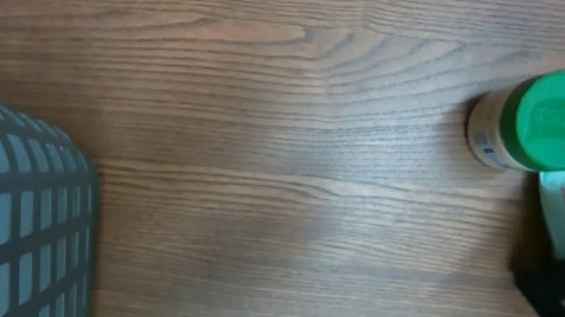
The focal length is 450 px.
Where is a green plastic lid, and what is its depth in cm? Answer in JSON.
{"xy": [558, 114], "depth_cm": 29.3}
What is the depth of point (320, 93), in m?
0.38
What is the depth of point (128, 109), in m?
0.38
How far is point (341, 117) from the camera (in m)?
0.38
